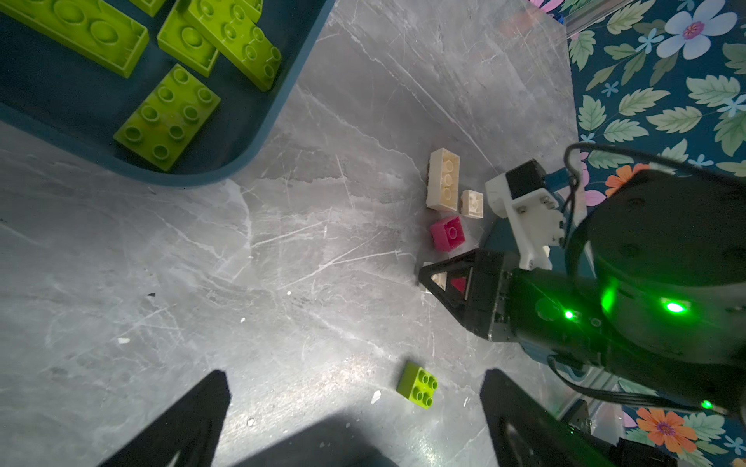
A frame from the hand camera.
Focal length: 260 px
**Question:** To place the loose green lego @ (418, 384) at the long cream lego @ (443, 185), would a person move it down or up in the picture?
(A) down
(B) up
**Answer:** (B) up

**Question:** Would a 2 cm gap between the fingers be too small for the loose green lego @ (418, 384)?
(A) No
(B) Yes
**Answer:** (B) Yes

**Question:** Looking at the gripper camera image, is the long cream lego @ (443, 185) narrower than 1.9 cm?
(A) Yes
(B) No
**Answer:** (B) No

